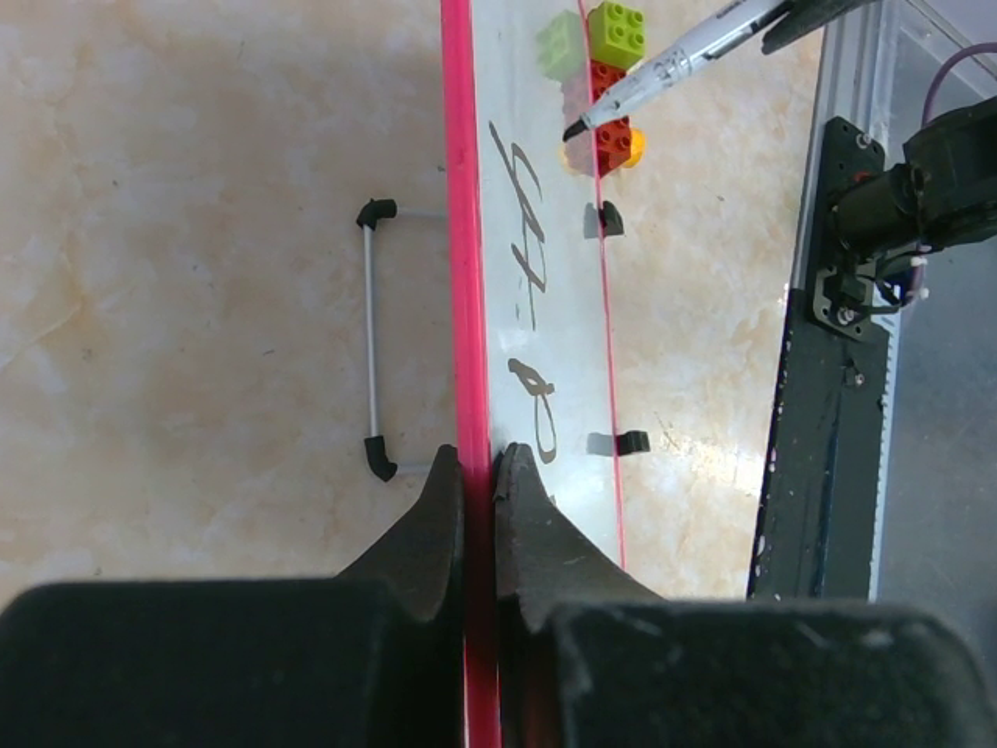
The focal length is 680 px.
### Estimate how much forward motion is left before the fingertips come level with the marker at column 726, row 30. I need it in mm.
About 88 millimetres.

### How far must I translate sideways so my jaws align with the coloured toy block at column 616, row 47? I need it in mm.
About 82 millimetres right.

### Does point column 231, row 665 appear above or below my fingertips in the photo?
Point column 231, row 665 appears below the fingertips in the photo.

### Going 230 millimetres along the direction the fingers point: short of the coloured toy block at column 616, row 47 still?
yes

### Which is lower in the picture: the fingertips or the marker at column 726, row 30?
The fingertips are lower in the picture.

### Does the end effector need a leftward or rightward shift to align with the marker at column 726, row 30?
Right!

